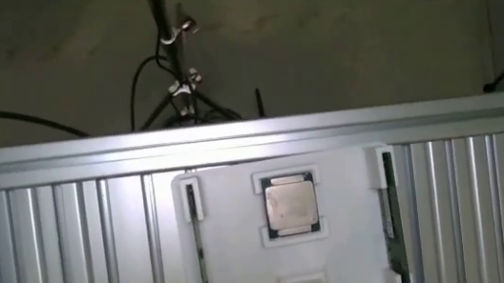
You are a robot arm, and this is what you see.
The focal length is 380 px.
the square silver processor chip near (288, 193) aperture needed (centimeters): 4.2
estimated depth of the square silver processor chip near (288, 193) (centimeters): 31.8
